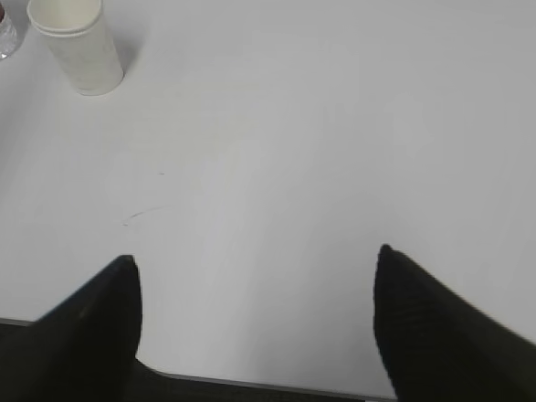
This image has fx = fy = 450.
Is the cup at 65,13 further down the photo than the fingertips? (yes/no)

No.

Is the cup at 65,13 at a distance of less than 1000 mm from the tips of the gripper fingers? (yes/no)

Yes.

